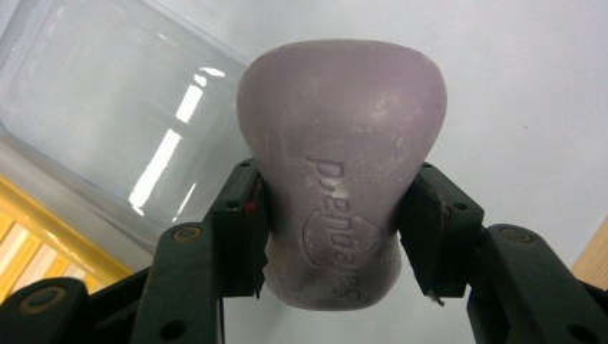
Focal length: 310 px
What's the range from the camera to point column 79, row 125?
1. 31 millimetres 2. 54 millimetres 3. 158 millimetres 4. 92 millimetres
3
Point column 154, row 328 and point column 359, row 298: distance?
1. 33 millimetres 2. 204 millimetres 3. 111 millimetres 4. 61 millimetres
4
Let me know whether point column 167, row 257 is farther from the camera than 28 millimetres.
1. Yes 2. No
1
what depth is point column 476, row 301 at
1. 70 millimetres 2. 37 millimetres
1
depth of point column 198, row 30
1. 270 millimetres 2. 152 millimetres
2
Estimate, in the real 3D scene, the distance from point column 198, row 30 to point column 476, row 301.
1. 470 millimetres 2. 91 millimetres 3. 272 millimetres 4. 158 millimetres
4
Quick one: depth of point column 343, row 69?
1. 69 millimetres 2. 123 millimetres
1
